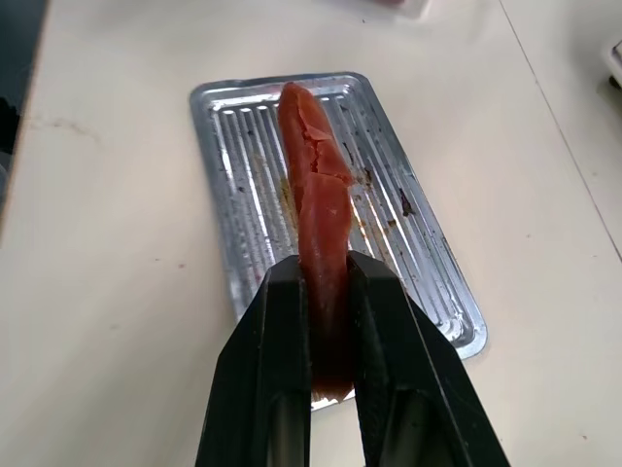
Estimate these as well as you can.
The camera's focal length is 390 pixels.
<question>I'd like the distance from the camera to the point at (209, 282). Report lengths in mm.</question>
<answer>233 mm</answer>
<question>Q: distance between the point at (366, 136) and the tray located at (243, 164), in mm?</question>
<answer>91 mm</answer>
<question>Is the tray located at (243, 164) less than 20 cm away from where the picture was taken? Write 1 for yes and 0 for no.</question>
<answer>0</answer>
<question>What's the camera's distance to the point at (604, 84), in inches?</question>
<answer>13.1 in</answer>
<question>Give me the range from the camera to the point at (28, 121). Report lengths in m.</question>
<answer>0.254 m</answer>
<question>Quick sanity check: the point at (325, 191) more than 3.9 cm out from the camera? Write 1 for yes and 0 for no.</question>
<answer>1</answer>
